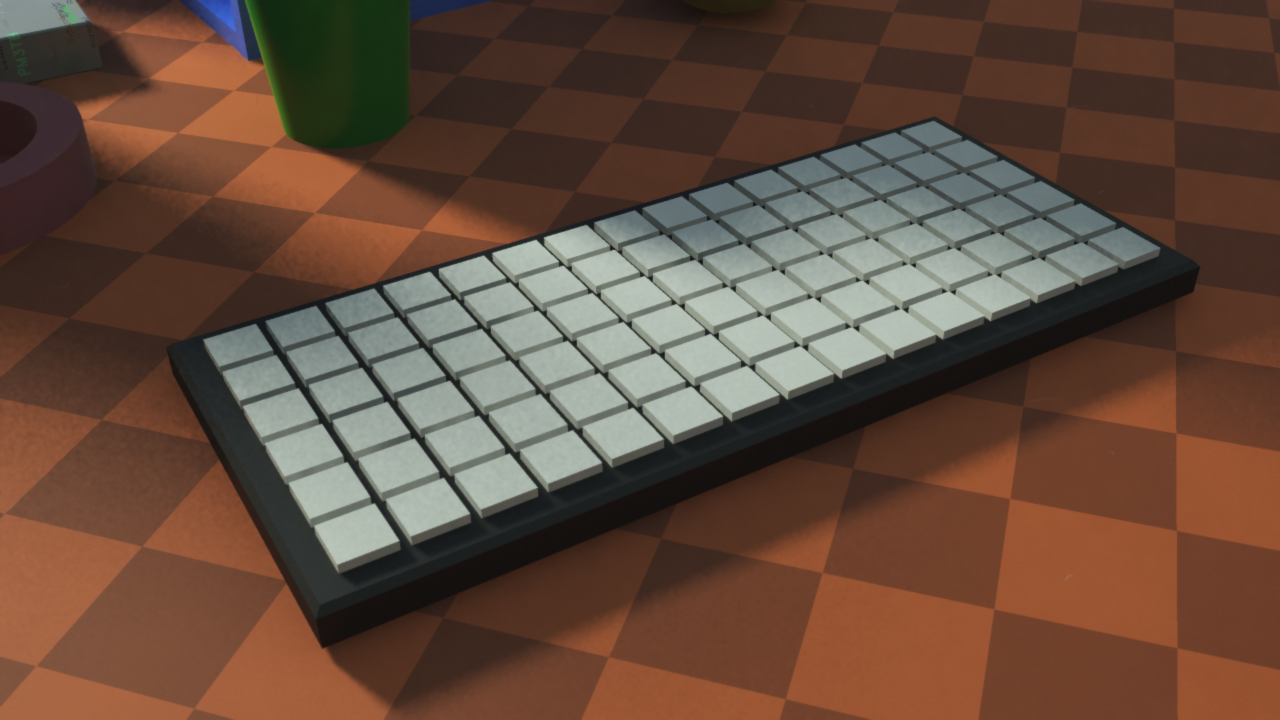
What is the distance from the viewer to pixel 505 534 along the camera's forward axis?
34.0 cm

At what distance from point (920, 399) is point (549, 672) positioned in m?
0.144

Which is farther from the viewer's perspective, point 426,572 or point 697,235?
point 697,235

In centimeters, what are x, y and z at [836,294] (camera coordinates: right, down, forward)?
(6.1, -2.0, 42.2)

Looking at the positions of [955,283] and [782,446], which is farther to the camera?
[955,283]

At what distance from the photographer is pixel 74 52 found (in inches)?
23.54

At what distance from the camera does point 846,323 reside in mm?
414

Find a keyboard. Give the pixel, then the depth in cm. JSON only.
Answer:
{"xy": [643, 360], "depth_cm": 39.4}

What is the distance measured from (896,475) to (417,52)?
1.129ft

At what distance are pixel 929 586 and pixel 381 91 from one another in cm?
30.6

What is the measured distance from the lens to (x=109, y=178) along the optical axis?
523 mm

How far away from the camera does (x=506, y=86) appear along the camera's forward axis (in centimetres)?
59.0

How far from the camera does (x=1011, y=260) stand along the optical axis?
1.435 feet

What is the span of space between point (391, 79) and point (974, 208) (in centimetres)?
23.1

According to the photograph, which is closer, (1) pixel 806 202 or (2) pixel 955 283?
(2) pixel 955 283

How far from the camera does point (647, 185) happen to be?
0.516 m

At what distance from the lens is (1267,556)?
1.151 ft

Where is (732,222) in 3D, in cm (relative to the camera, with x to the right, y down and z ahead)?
(3.1, -4.6, 45.9)
